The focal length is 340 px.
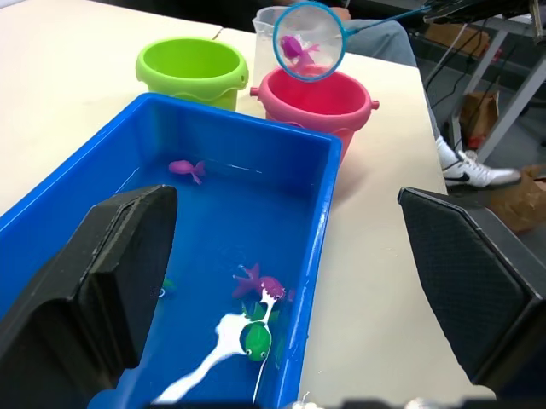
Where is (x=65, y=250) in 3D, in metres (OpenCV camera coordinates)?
(-0.038, 0.009, 0.061)

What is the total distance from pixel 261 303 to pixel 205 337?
48 millimetres

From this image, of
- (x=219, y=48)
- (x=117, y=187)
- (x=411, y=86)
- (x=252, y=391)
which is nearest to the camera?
(x=252, y=391)

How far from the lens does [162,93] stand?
0.347 meters

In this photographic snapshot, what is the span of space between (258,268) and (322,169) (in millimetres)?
110

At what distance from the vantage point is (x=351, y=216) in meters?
0.356

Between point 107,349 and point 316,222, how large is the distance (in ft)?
0.602

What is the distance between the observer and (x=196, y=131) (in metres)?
0.343

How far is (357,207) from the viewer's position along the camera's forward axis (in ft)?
1.208

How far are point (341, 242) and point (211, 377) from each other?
16.9cm

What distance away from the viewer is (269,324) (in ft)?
0.803

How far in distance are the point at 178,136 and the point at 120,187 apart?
82mm

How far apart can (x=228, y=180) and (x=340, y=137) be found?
123mm

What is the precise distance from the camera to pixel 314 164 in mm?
332

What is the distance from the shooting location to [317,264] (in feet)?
0.701

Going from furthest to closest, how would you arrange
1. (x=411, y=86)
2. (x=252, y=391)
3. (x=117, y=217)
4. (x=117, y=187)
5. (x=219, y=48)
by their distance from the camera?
(x=411, y=86) → (x=219, y=48) → (x=117, y=187) → (x=252, y=391) → (x=117, y=217)

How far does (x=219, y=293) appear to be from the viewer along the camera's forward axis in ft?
0.854

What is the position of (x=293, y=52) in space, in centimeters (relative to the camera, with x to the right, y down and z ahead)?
(2.3, -16.8, 37.4)

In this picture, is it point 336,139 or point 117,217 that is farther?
point 336,139

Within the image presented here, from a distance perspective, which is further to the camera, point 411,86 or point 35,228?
point 411,86

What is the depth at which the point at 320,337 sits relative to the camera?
0.251 metres

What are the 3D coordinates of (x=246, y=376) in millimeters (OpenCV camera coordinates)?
(-18, 115, 222)

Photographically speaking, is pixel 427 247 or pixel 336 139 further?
pixel 336 139
